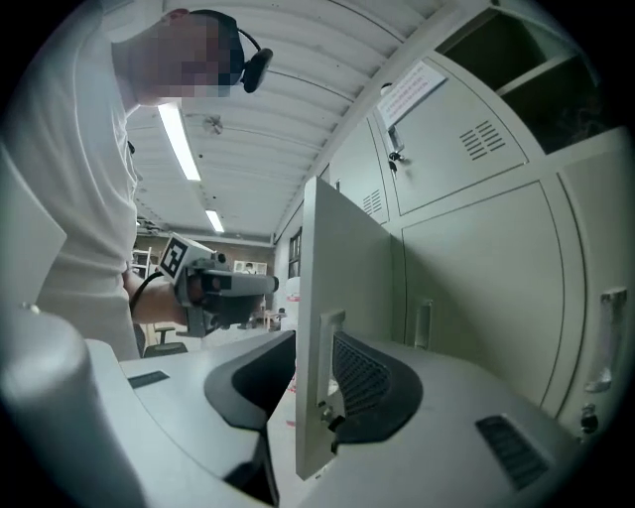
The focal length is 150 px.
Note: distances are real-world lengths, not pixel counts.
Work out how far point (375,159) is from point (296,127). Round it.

Around 5 ft.

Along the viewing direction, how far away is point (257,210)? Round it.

Around 11 ft.

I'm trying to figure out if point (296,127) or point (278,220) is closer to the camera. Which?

Point (296,127).

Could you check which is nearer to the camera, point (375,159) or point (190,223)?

Point (375,159).

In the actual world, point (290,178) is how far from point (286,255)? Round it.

Around 8 ft.

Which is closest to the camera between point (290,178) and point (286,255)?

Point (290,178).

